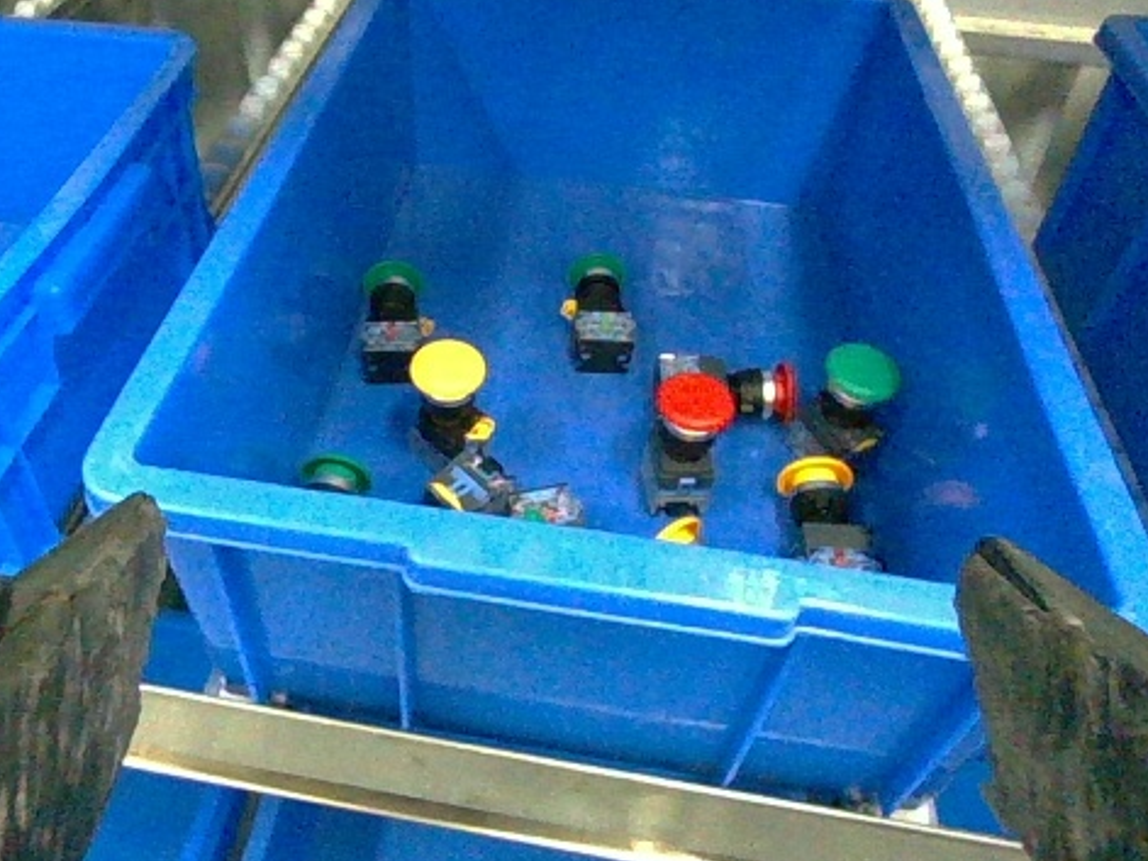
Is the list [the yellow button located at <447, 367>, the red button located at <690, 403>] already sorted by image x from smallest to largest, with x growing rightward?
=> yes
Along the camera's left-right direction, which way would the yellow button located at <447, 367> have to move to get farther from the red button located at <690, 403>: left or right?
=> left
